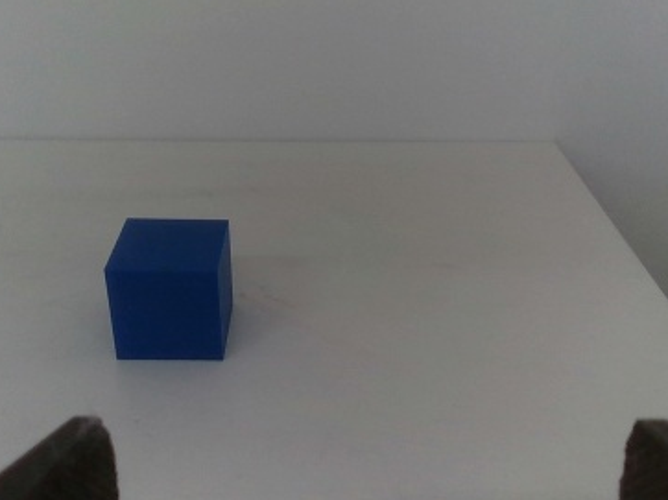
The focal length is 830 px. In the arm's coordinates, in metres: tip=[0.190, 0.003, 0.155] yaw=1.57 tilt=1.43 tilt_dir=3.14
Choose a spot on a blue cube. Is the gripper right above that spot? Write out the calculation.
Blue cube: at (168, 290)
Going straight down, the gripper lands: below the picture
Gap right in the picture ≈ -0.077 m
Gap up in the picture ≈ 0.240 m
Picture right, in the arm's axes = (cos(yaw), sin(yaw)) = (cos(1.57), sin(1.57)) = (0.001, 1.000)
Picture up, in the arm's axes = (-sin(yaw), cos(yaw)) = (-1.000, 0.001)
Move = gap right × picture right + gap up × picture up = -0.077 × (0.001, 1.000) + 0.240 × (-1.000, 0.001) = (-0.240, -0.077) m
New position = tip + move = (0.190, 0.003) + (-0.240, -0.077) = (-0.050, -0.074) m
Distance to move = √((-0.240)² + (-0.077)²) = 0.252 m
Lined up (within 0.02 m)? 0.252 ≥ 0.02, so no
